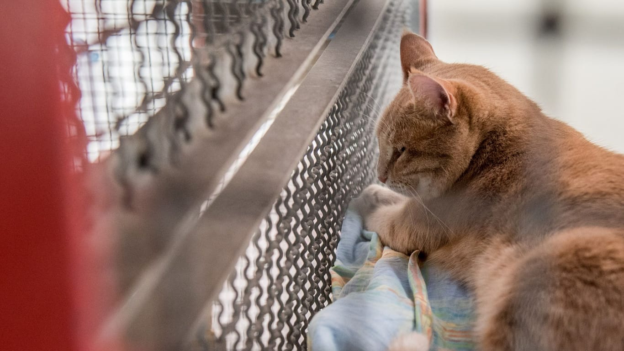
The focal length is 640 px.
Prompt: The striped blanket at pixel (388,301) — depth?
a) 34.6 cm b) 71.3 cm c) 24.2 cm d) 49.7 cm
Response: d

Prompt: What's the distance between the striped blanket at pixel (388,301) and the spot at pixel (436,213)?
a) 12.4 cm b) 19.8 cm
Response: a

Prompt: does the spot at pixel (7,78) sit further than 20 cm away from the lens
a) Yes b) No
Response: a

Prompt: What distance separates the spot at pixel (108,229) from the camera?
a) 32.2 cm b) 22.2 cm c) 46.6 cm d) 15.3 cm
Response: a

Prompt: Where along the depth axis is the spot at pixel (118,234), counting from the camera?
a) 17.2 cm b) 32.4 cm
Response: b

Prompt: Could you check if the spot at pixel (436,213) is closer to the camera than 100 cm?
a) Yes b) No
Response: a

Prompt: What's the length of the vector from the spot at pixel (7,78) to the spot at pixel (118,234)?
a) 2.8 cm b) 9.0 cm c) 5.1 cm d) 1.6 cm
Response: b

